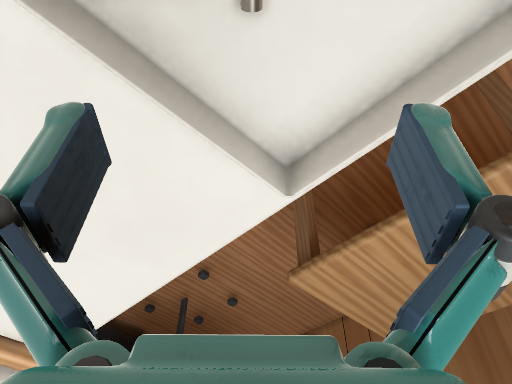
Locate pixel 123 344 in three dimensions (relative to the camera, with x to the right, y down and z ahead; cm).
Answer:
(-68.9, 79.3, 211.1)

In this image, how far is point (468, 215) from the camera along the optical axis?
4.04 inches

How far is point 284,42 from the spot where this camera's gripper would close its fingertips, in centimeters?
21.2

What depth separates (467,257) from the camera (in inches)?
3.33

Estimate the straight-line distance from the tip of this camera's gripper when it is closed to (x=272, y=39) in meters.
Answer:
0.211

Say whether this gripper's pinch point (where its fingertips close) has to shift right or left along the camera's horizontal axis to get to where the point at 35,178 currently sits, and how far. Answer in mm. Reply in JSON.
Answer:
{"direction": "left", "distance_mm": 53}

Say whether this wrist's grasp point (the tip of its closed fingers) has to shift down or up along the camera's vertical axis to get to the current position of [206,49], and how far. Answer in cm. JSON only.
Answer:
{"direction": "up", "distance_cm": 9.5}

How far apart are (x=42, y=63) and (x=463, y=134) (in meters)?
1.287

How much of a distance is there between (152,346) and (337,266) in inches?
39.80

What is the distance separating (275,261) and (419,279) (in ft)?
2.660

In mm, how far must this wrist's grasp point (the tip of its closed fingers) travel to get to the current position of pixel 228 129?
233

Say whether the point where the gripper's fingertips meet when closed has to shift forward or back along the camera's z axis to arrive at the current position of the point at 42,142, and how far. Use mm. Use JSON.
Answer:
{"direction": "back", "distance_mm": 24}

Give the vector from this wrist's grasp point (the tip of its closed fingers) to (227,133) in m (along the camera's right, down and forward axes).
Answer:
(-0.023, -0.032, 0.224)

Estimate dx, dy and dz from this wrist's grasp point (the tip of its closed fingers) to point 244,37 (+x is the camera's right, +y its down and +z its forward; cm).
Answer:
(-0.7, -10.2, 18.4)

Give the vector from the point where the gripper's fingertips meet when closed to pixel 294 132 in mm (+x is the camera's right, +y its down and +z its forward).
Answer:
(39, -36, 248)

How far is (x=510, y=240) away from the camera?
0.087m

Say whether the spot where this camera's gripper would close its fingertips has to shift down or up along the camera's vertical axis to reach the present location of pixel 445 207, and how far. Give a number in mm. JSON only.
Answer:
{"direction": "down", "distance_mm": 23}

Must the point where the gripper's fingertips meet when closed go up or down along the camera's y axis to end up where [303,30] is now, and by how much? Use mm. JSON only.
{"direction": "up", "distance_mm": 105}

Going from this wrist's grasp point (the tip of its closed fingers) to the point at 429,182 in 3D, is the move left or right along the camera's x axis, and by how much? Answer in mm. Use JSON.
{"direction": "right", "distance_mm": 48}

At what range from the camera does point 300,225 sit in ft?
3.968
